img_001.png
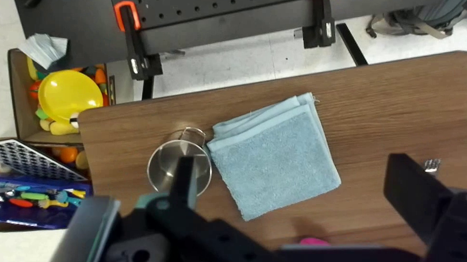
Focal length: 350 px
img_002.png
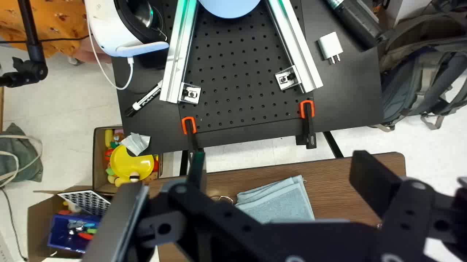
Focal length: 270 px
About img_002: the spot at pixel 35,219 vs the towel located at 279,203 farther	The spot at pixel 35,219.
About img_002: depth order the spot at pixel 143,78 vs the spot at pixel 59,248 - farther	The spot at pixel 59,248.
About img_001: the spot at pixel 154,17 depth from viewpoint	52.7 cm.
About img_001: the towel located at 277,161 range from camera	57.3 cm.
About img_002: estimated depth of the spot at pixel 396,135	137.2 cm.
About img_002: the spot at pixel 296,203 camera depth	65.2 cm.
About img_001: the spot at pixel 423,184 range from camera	13.2 cm.
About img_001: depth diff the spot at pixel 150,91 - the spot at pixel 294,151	56.9 cm.
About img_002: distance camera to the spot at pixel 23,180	147.8 cm.
